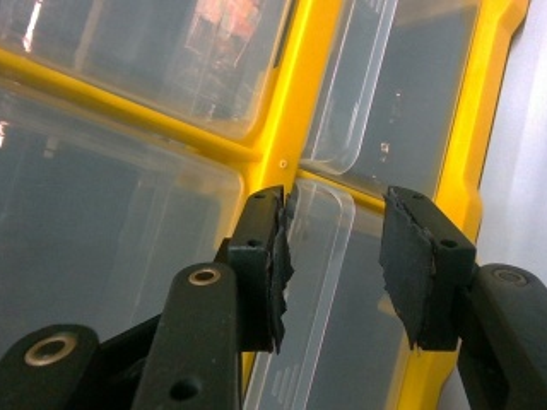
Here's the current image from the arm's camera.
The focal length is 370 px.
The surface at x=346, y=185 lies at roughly 11.1 cm from the camera.
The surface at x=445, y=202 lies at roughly 15.7 cm from the camera.
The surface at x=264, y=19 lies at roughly 10.6 cm from the camera.
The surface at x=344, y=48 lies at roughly 11.4 cm from the camera.
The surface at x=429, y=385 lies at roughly 14.9 cm from the camera.
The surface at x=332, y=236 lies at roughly 9.8 cm from the camera.
